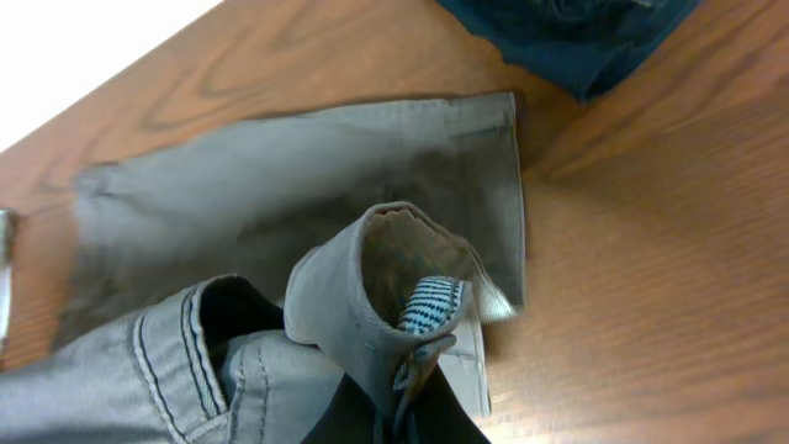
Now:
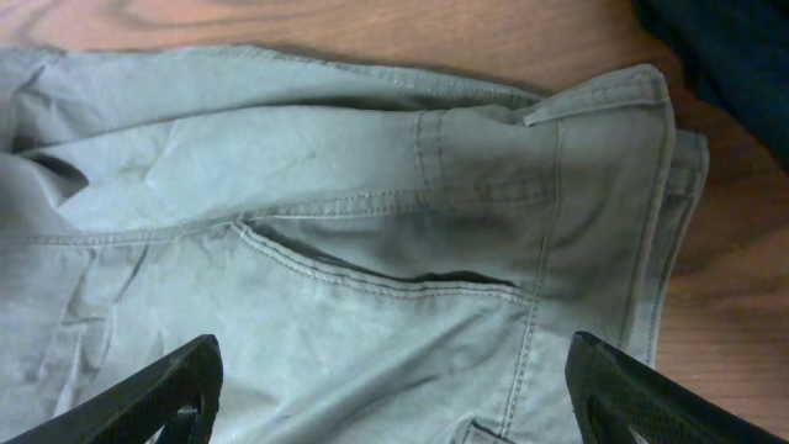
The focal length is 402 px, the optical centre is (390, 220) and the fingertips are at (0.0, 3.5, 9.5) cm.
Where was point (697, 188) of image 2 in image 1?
[511, 120]
